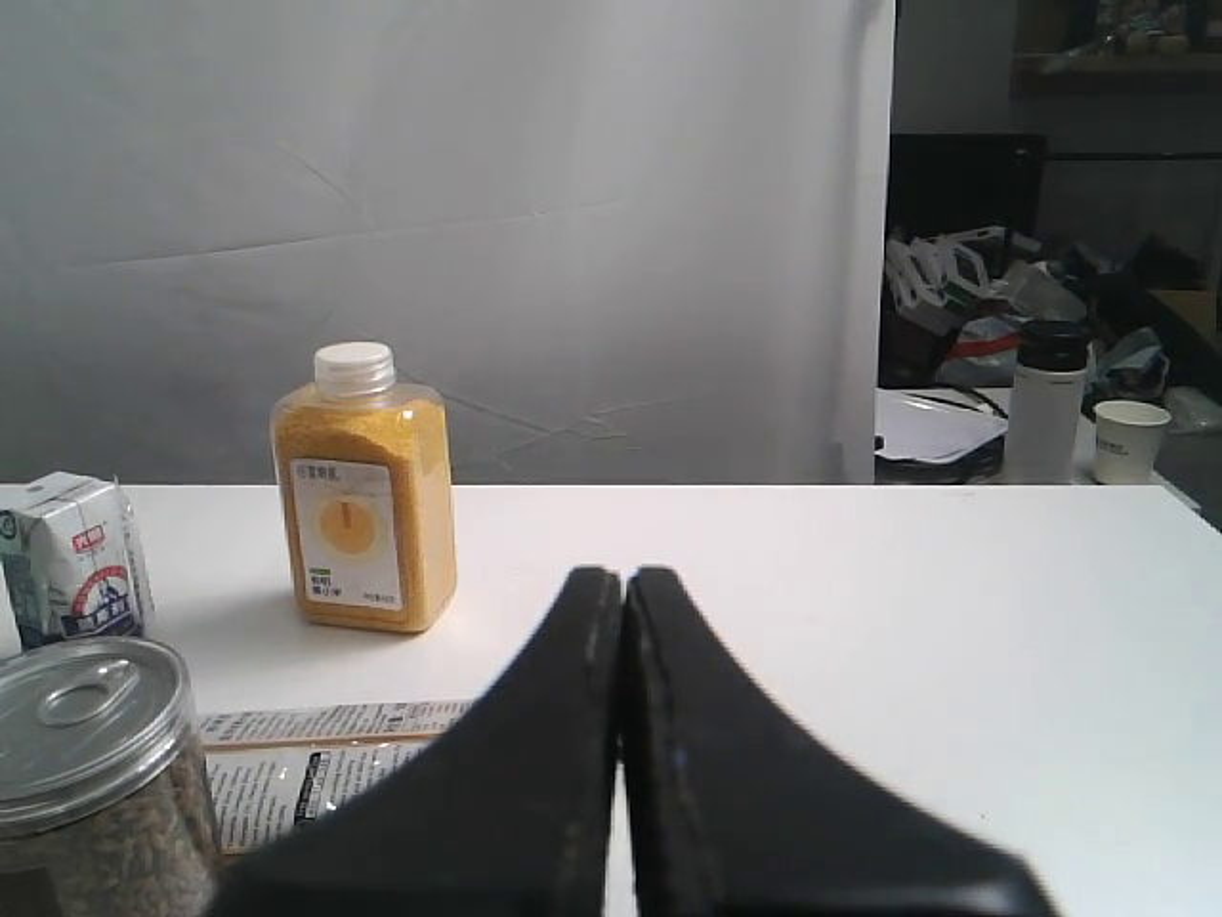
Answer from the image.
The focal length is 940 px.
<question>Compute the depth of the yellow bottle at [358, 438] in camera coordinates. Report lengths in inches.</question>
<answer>Approx. 19.6 inches</answer>
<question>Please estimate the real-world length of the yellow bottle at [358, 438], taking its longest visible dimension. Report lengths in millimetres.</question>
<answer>Approx. 160 millimetres</answer>
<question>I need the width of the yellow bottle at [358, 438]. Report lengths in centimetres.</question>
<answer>Approx. 9.2 centimetres</answer>
